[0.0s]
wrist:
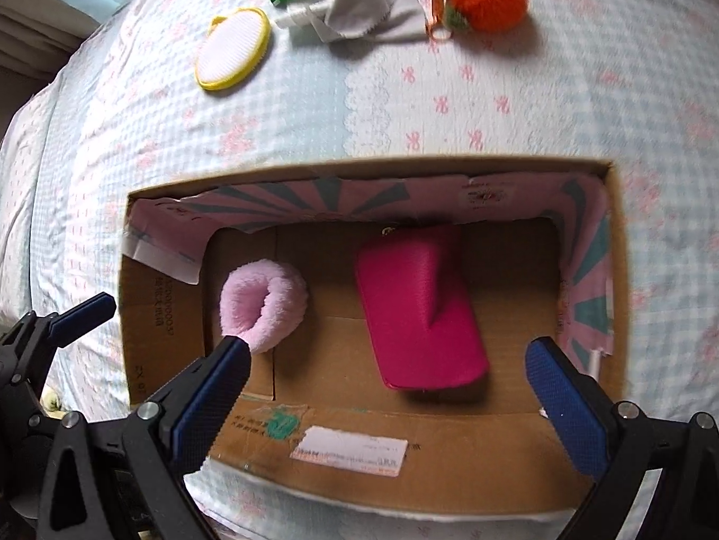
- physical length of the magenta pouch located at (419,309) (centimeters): 9.7
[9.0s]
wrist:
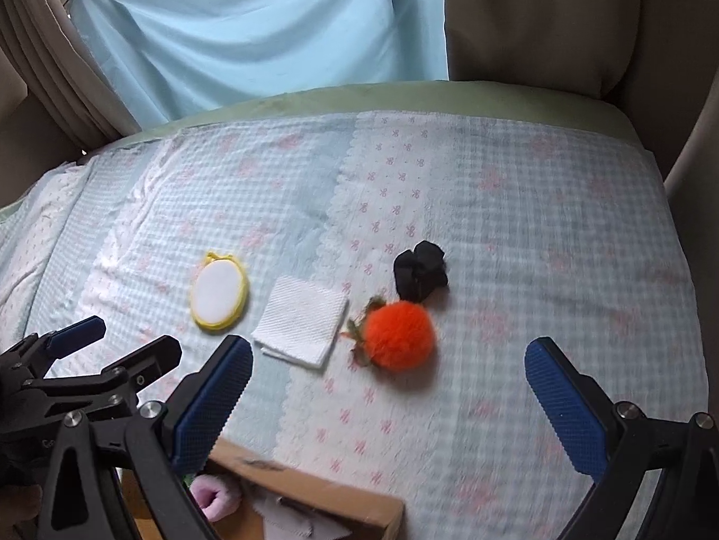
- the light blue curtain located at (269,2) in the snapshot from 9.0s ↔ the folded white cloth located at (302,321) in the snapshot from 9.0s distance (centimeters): 80.4
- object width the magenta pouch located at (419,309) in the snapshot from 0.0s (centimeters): 6.4
